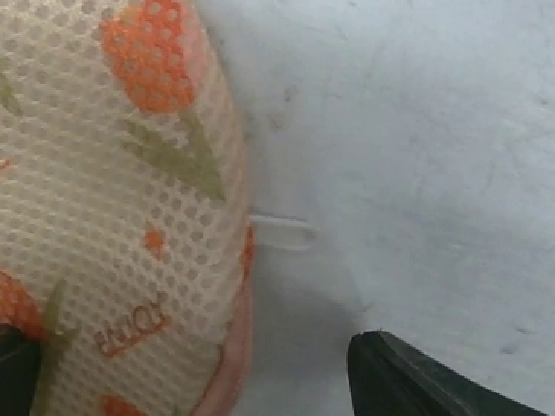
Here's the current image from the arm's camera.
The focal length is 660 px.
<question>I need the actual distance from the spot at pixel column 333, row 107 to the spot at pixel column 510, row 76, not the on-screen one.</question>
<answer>3.7 centimetres.</answer>
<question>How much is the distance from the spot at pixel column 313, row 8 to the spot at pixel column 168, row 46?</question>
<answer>3.3 centimetres.</answer>
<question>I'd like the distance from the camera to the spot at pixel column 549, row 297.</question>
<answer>16.0 centimetres.</answer>
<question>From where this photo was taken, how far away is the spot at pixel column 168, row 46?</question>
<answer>12.1 centimetres.</answer>
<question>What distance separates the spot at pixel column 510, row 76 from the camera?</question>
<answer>14.6 centimetres.</answer>
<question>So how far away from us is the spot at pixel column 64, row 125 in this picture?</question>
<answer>12.1 centimetres.</answer>
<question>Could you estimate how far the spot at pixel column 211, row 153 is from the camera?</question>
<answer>12.5 centimetres.</answer>
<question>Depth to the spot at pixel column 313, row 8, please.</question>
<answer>13.7 centimetres.</answer>
